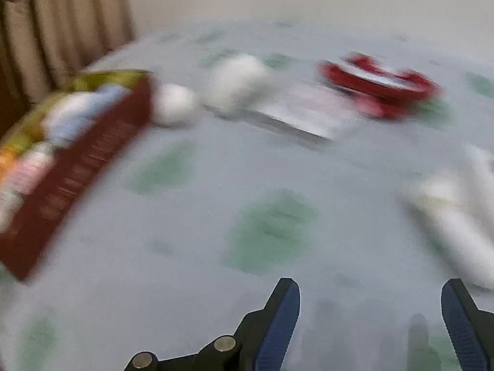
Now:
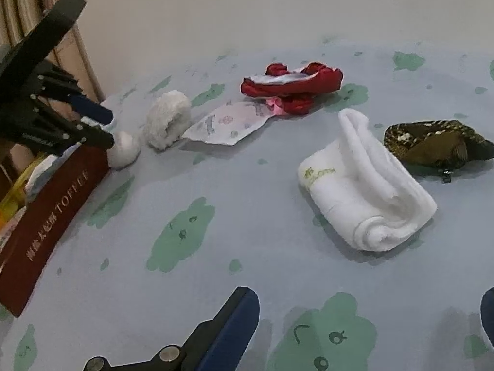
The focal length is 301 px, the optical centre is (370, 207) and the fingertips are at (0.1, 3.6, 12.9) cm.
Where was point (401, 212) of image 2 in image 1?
out of view
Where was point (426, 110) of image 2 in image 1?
out of view
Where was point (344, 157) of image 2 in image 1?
[466, 192]
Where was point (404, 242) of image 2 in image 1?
out of view
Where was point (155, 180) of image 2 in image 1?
[224, 154]
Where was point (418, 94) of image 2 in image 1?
out of view
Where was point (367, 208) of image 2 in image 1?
[492, 250]
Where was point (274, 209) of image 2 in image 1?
[384, 226]
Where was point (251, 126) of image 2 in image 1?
[342, 121]
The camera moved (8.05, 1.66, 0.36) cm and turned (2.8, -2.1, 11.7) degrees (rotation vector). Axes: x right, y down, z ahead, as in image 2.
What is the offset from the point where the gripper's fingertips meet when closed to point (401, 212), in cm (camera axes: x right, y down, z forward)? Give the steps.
In image 1: out of view, so can't triangulate
Depth ≈ 14.8 cm
Right of the camera = (x - centre x) · depth / focal length = (401 - 370) · 14.8 / 301 = 1.5 cm
Down from the camera = (y - centre y) · depth / focal length = (212 - 207) · 14.8 / 301 = 0.2 cm
Offset = (right, down, depth) - fingertips = (1.5, 0.2, 14.8) - (0.1, 3.6, 12.9) = (1.4, -3.4, 1.9) cm
Would the fingertips close on that exact spot? no
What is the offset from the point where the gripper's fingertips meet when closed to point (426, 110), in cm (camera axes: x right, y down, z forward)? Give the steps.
In image 1: out of view, so can't triangulate
Depth ≈ 26.3 cm
Right of the camera ≈ 5.2 cm
Down from the camera ≈ -8.9 cm
Offset = (right, down, depth) - fingertips = (5.2, -8.9, 26.3) - (0.1, 3.6, 12.9) = (5.1, -12.5, 13.4) cm
Would the fingertips close on that exact spot? no
